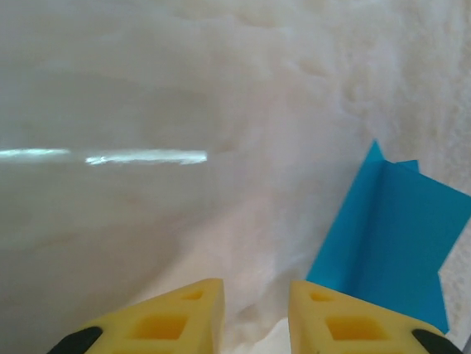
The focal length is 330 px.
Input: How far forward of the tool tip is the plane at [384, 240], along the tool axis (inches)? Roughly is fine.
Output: 3 inches.
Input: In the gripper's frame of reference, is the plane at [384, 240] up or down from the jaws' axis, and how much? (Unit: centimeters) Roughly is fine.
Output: Down: 4 centimeters.
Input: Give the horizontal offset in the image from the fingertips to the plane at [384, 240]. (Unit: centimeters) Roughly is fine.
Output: Right: 7 centimeters.
